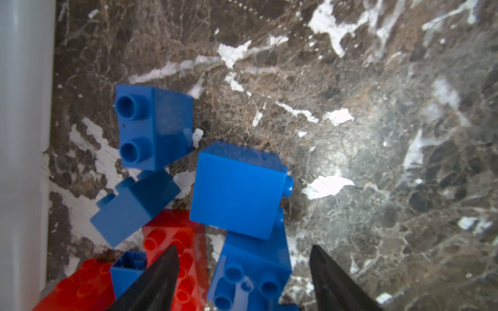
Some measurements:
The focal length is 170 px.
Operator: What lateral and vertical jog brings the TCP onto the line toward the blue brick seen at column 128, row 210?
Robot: 5.7cm left; 2.6cm up.
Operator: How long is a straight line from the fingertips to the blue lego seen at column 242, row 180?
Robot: 4.4cm.
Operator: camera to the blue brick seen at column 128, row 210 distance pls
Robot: 8.6cm.
